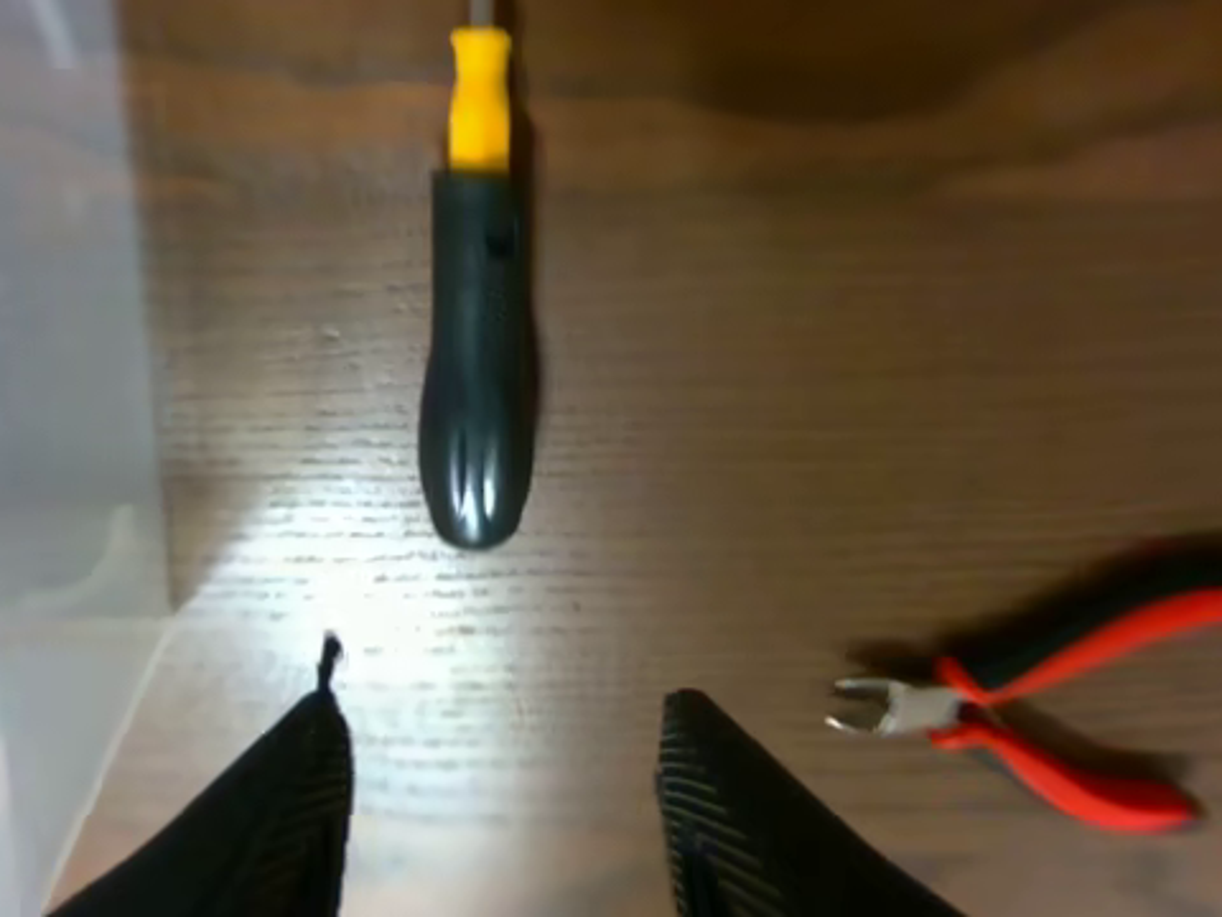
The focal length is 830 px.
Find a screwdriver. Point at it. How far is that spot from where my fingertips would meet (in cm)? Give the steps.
Where the fingertips would meet: pixel (500, 758), depth ~ 9.5 cm
Screwdriver: pixel (477, 408), depth ~ 16.2 cm
Ahead = object depth - fingertip depth = 16.2 - 9.5 = 6.7 cm
Right of the fingertips ~ -0.5 cm
Down from the fingertips ~ -4.4 cm
Straight-line distance = sqrt(ahead**2 + right**2 + down**2) = sqrt(6.7**2 + (-0.5)**2 + (-4.4)**2) = 8.0 cm
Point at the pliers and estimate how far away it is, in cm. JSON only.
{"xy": [1179, 594], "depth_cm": 19.1}
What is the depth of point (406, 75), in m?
0.156
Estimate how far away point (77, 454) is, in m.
0.184
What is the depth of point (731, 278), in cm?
17.1
